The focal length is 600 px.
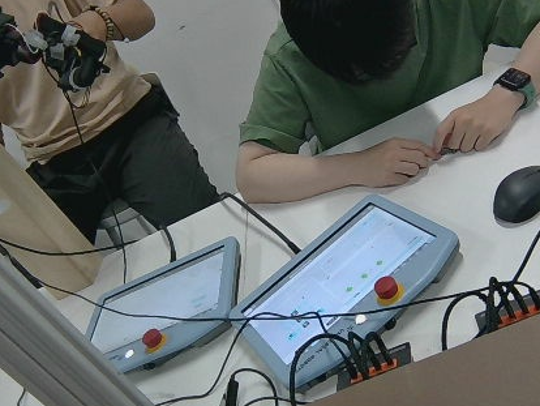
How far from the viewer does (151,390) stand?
90.0 cm

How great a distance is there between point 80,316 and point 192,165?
19.39 inches

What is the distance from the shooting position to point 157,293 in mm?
1047

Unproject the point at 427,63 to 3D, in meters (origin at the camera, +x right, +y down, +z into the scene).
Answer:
(0.299, -0.266, 1.140)

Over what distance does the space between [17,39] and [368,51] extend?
0.600m

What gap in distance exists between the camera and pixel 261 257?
1025 mm

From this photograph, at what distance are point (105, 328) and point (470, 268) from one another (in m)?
0.624

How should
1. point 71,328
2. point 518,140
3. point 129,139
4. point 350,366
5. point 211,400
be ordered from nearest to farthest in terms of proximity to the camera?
point 71,328 < point 350,366 < point 211,400 < point 518,140 < point 129,139

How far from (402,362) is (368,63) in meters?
0.431

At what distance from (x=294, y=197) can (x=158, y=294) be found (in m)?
0.290

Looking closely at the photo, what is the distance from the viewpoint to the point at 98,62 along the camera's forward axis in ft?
4.028

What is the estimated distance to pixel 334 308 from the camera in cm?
78.4

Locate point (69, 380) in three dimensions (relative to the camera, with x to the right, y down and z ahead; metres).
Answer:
(-0.170, 0.152, 0.523)

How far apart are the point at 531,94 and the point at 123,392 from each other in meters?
0.760

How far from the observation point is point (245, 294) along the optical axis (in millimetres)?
962

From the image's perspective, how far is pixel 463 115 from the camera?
0.931 m

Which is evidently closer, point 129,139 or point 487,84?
point 487,84

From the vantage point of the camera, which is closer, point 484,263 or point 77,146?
point 484,263

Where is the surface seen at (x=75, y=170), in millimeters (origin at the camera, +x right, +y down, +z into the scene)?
(-490, -81, 1567)

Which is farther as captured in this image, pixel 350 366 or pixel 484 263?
pixel 484 263

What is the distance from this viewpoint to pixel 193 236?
3.960ft

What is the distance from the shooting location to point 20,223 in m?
1.196

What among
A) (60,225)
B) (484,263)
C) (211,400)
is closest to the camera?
(484,263)
